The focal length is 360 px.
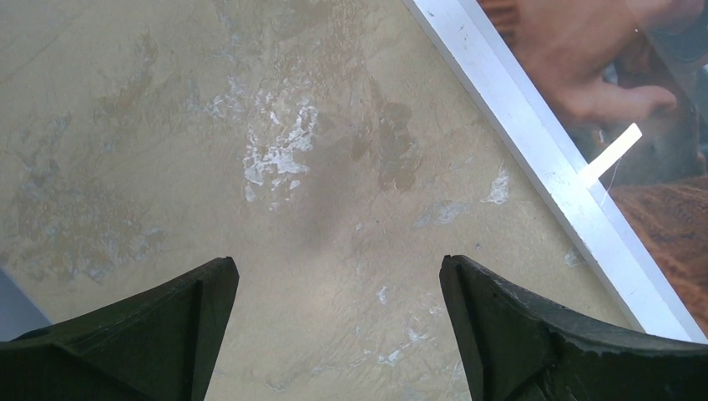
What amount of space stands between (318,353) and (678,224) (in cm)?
25.3

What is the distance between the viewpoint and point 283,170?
0.244 meters

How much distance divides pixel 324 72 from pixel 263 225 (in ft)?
0.367

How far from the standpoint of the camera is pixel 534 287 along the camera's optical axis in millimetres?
243

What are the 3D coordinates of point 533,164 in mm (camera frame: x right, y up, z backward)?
(111, 25, -228)

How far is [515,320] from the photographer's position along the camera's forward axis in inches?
3.49

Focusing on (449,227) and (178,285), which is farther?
(449,227)

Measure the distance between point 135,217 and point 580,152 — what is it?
1.007 ft

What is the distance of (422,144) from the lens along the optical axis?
0.235 metres

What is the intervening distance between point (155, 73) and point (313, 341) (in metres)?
0.217

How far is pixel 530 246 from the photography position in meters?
0.239

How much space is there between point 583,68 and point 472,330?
185 mm

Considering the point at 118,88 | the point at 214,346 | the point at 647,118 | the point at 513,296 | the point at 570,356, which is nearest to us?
the point at 570,356

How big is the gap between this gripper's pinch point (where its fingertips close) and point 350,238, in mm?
100

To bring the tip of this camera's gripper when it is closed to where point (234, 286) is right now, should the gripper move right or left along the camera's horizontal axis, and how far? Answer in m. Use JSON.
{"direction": "left", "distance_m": 0.044}

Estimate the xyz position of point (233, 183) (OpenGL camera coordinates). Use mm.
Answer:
(-87, 14, -248)

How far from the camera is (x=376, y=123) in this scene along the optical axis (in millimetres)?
235

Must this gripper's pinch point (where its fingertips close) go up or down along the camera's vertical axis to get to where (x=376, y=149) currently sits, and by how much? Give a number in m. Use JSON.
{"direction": "up", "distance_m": 0.061}

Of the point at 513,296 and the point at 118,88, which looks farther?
the point at 118,88

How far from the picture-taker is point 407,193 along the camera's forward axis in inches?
9.46

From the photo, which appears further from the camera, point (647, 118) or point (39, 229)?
point (39, 229)

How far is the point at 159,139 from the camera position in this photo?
0.248 m

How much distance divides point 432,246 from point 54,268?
28.2cm

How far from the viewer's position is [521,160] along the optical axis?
0.231 meters

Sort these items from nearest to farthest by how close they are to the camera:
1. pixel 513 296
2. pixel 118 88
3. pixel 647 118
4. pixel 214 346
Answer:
pixel 513 296
pixel 214 346
pixel 647 118
pixel 118 88

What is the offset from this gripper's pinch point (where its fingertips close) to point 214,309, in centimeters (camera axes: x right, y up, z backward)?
(-4.3, -1.2, 2.3)

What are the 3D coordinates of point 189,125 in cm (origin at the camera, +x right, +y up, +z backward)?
(-11.6, 5.4, -24.5)
